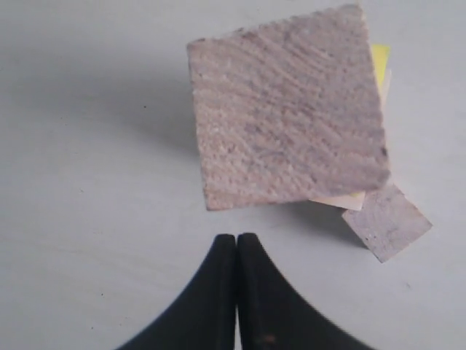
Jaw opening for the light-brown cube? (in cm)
Maybe 5.2 cm.
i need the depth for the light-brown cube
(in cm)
Its depth is about 10.3 cm.
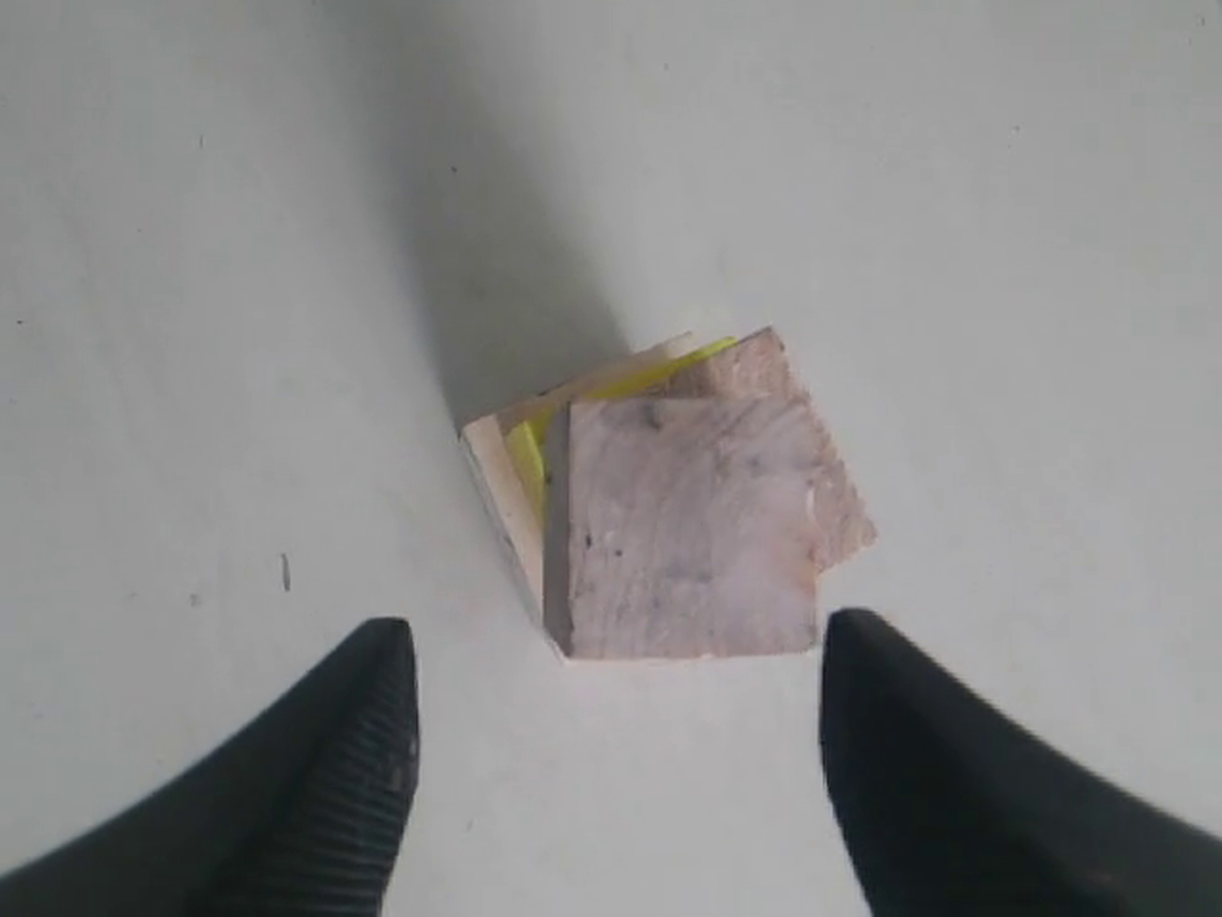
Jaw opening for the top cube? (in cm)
Maybe 4.3 cm.
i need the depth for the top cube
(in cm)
Its depth is about 14.4 cm.
